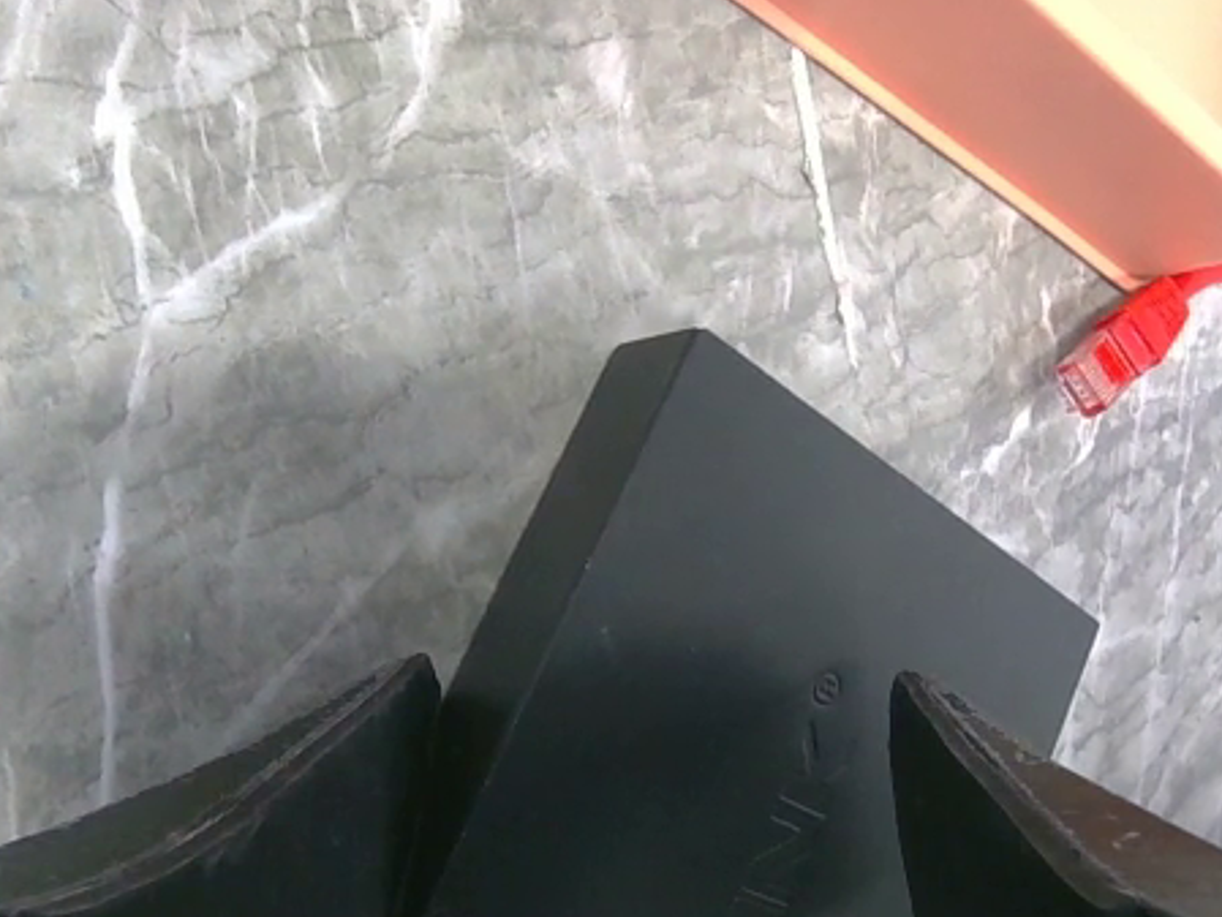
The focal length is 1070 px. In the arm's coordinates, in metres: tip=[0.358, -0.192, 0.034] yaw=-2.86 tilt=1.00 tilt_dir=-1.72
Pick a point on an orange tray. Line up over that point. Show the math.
Orange tray: at (1114, 72)
Where the gripper would land: (658, 694)
Gap right in the image ≈ 0.071 m
Gap up in the image ≈ 0.097 m
Image right, in the arm's axes = (cos(yaw), sin(yaw)) = (cos(-2.86), sin(-2.86)) = (-0.961, -0.278)
Image up, in the arm's axes = (-sin(yaw), cos(yaw)) = (0.278, -0.961)
Move = gap right · image right + gap up · image up = 0.071 · (-0.961, -0.278) + 0.097 · (0.278, -0.961) = (-0.041, -0.113) m
New position = tip + move = (0.358, -0.192) + (-0.041, -0.113) = (0.317, -0.305) m
Distance to move = √((-0.041)² + (-0.113)²) = 0.120 m
Lined up already (within 0.02 m)? 0.120 ≥ 0.02, so no
